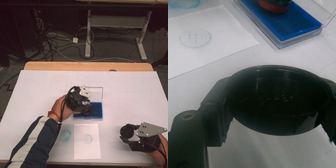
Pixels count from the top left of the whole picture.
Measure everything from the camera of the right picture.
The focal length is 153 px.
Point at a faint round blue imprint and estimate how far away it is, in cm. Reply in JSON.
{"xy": [195, 36], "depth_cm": 20.5}
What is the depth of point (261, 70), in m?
0.120
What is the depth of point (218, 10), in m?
0.248
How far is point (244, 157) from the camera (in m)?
0.129
